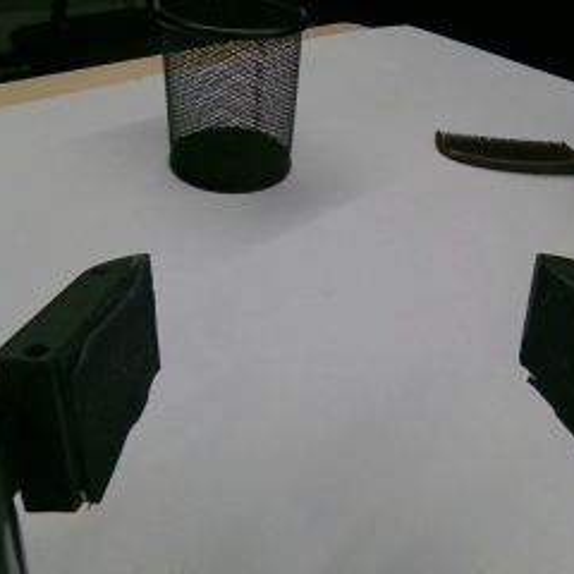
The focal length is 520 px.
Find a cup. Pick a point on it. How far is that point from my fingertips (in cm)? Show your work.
Where the fingertips would meet: at (354, 295), depth ≈ 11.2 cm
Cup: at (228, 39), depth ≈ 26.8 cm
Ahead = object depth − fingertip depth = 26.8 − 11.2 = 15.6 cm
Right of the fingertips ≈ -5.1 cm
Down from the fingertips ≈ -13.0 cm
Straight-line distance = √(ahead² + right² + down²) = √(15.6² + (-5.1)² + (-13.0)²) = 20.9 cm
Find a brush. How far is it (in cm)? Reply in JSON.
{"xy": [529, 156], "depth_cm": 39.4}
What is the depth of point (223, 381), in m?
0.222
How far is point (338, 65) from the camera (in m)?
0.530
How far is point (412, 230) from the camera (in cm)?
32.1
